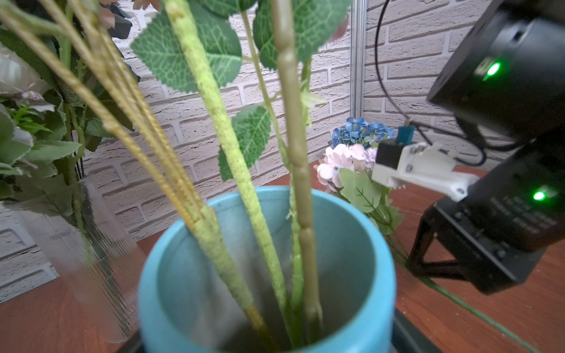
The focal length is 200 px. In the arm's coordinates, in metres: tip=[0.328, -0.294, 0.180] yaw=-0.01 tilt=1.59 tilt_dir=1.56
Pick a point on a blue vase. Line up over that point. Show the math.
Blue vase: pixel (382, 275)
Going straight down, the gripper lands at: (278, 294)
Offset right in the picture ≈ 0.035 m
Offset up in the picture ≈ -0.024 m (measured in the arm's xy plane; from this camera angle, the point appears above the landing spot)
Picture right, in the arm's axes = (cos(yaw), sin(yaw)) = (cos(-0.01), sin(-0.01)) = (1.000, -0.010)
Picture up, in the arm's axes = (-sin(yaw), cos(yaw)) = (0.010, 1.000)
Move = offset right × picture right + offset up × picture up = 0.035 × (1.000, -0.010) + (-0.024) × (0.010, 1.000) = (0.035, -0.024) m
Target = tip + move = (0.328, -0.294) + (0.035, -0.024) = (0.363, -0.318) m
Distance to move = √(0.035² + (-0.024)²) = 0.042 m
Lined up before the move (within 0.02 m)? 0.042 ≥ 0.02, so no
